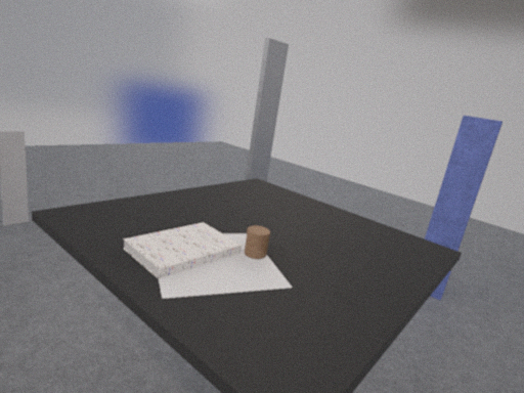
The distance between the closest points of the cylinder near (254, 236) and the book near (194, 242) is 9 millimeters.
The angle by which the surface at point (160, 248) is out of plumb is 90°.
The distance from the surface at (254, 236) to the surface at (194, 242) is 145 millimeters.
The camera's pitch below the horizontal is 17°.
